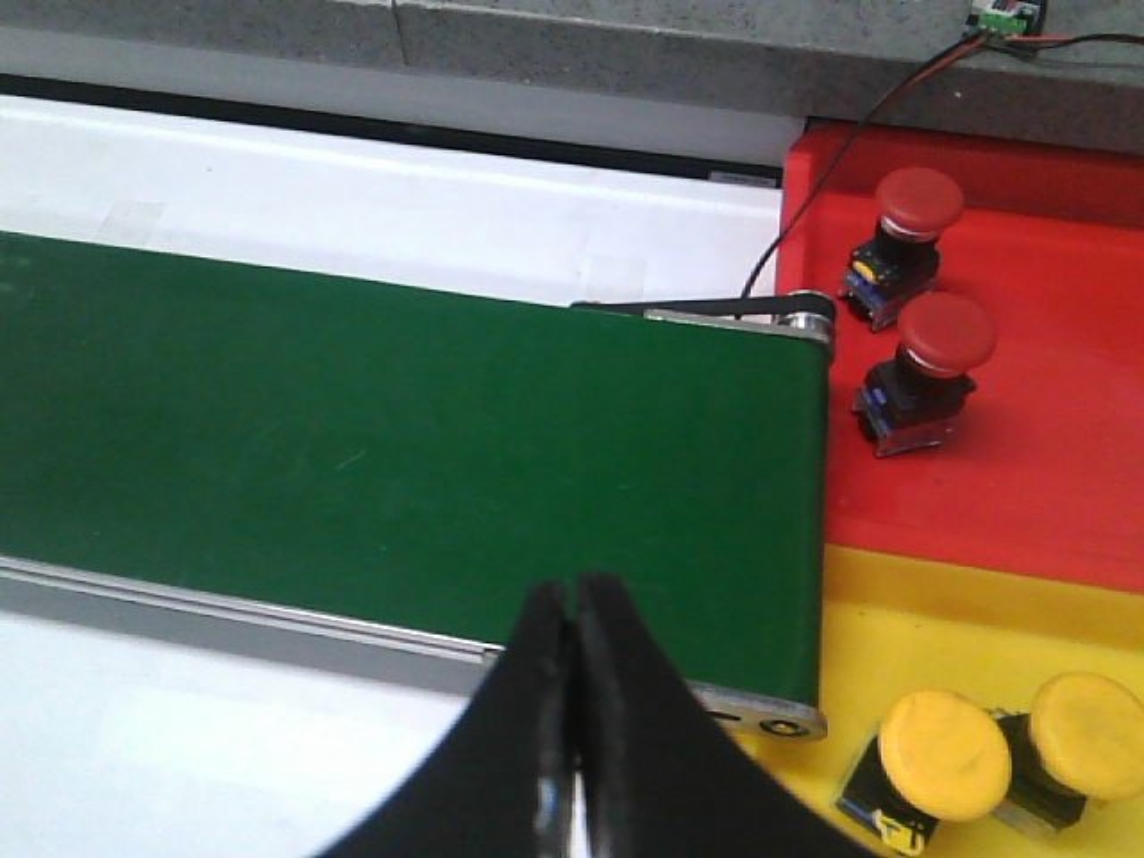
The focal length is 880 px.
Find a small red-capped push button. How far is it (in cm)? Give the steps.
Location: (948, 331)
Edges: (905, 353), (985, 313)
Span in the image = sqrt((985 - 905)^2 + (353 - 313)^2) = 89 px
Actual span: about 3.6 cm
Distance = focal length * actual span / span in the image = 880 * 3.6 / 89 = 35.6 cm
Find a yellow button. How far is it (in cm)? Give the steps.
Location: (942, 749)
Edges: (904, 796), (986, 714)
Span in the image = sqrt((986 - 904)^2 + (796 - 714)^2) = 116 px
Actual span: about 3.6 cm
Distance = focal length * actual span / span in the image = 880 * 3.6 / 116 = 27.3 cm
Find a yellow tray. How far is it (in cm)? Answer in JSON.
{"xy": [907, 624], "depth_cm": 36.5}
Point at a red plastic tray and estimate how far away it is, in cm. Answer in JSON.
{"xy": [1034, 490], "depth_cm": 39.8}
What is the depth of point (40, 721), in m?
0.352
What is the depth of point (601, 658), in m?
0.089
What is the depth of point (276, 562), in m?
0.313
